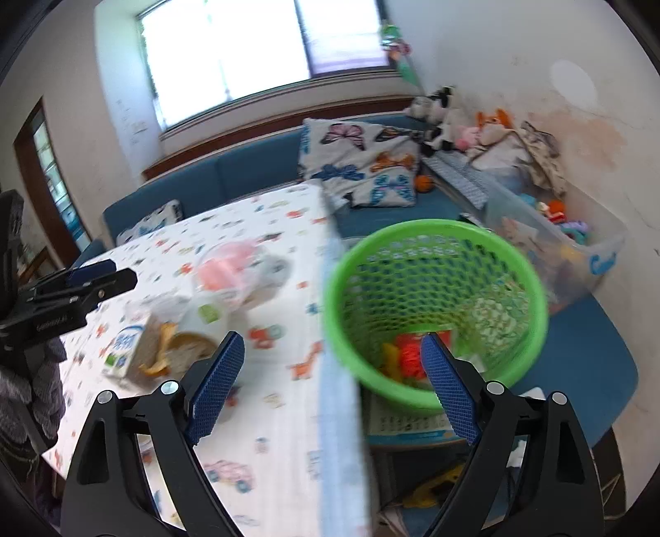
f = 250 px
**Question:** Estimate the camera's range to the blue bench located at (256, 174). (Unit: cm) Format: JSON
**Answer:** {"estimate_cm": 125.0}

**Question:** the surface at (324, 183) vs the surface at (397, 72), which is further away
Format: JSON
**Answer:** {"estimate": "surface at (397, 72)"}

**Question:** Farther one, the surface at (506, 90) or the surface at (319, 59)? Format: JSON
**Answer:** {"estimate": "surface at (319, 59)"}

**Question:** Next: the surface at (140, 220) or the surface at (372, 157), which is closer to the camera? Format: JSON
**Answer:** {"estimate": "surface at (372, 157)"}

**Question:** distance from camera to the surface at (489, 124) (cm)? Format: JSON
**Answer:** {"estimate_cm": 75.3}

